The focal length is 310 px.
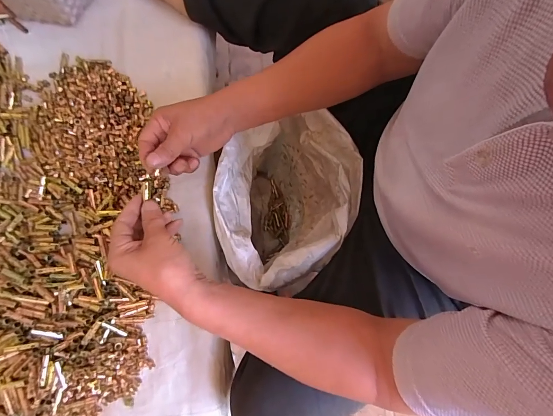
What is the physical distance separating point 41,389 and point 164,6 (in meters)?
0.62

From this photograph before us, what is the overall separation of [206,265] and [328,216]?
266 millimetres

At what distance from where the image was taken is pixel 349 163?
1.830ft

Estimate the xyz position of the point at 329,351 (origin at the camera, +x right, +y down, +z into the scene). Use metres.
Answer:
(0.054, 0.146, 0.311)

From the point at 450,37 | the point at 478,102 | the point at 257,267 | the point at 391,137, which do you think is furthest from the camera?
the point at 257,267

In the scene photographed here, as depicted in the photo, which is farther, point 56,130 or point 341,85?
point 56,130

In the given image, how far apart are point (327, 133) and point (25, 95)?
1.837ft

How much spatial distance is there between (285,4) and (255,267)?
39.2cm

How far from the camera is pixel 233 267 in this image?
1.502 feet

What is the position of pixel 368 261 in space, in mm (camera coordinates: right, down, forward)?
(142, 82, 472)

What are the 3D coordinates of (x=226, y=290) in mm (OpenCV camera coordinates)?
(-58, 95, 354)

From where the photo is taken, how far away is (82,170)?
0.49m

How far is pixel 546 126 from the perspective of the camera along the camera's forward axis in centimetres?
18.7

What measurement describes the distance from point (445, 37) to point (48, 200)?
58.4 cm

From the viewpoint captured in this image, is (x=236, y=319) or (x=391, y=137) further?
(x=391, y=137)

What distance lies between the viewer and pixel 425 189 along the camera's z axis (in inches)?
12.73

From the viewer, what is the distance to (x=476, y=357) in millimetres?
229

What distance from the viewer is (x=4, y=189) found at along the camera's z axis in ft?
1.65

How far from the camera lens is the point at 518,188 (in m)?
0.22

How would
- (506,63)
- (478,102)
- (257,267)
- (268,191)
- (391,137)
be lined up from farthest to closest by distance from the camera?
(268,191) → (257,267) → (391,137) → (478,102) → (506,63)

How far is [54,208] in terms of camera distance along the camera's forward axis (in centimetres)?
49.1

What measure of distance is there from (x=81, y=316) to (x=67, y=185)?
209mm

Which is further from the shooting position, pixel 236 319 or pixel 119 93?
pixel 119 93
